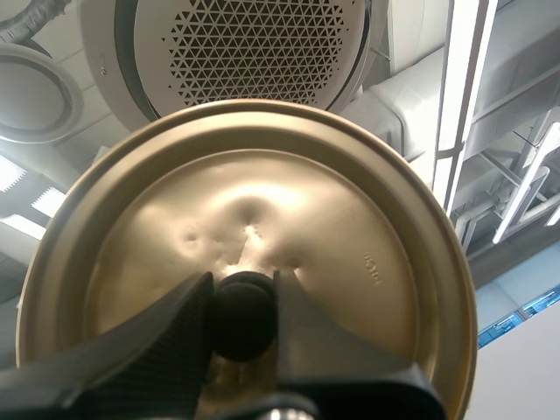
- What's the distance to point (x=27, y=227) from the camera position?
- I'd estimate 1.16 metres.
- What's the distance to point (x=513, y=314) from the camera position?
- I'd estimate 4.47 metres.
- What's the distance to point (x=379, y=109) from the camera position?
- I'd estimate 1.90 metres.
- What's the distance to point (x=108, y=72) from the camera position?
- I'd estimate 0.88 metres.
